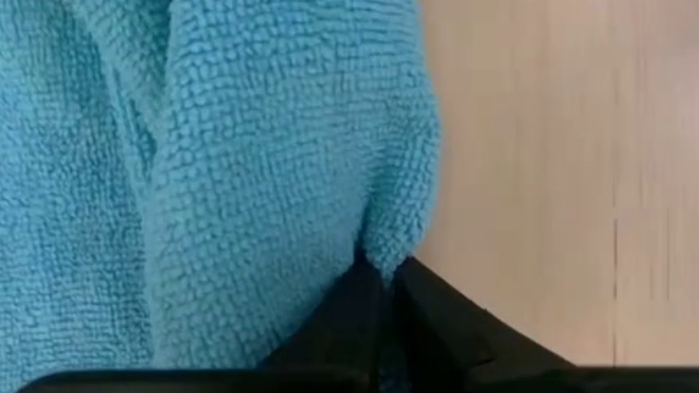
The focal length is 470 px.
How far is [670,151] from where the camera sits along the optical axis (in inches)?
4.79

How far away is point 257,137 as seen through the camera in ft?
0.296

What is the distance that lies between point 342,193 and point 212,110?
0.031 meters

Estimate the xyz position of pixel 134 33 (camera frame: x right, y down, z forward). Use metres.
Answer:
(-0.046, -0.035, 0.099)

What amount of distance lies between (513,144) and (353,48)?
50 mm

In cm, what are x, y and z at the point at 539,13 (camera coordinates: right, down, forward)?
(4.7, -4.5, 11.6)

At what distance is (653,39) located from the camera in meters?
0.118

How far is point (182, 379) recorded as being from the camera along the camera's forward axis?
35mm

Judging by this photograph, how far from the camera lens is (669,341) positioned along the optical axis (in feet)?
0.420

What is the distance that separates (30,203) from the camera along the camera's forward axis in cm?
11.4

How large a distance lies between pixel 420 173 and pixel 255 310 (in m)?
0.046

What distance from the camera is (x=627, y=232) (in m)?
0.124

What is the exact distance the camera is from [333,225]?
0.098 meters

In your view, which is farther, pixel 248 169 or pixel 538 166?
pixel 538 166

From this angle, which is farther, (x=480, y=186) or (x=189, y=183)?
(x=480, y=186)

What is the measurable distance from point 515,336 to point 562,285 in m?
0.067

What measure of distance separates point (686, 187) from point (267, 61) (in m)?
0.112

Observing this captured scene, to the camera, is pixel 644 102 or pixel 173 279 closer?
pixel 173 279

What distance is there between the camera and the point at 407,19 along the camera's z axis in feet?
0.340

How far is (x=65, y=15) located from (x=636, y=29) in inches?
5.50

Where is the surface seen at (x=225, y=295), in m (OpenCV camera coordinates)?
(-0.024, 0.019, 0.090)
